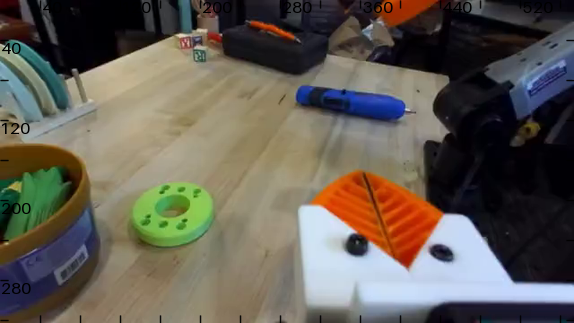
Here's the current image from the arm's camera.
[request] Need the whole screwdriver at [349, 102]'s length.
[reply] Approx. 20.4 centimeters
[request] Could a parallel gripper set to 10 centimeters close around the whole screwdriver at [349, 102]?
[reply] Yes
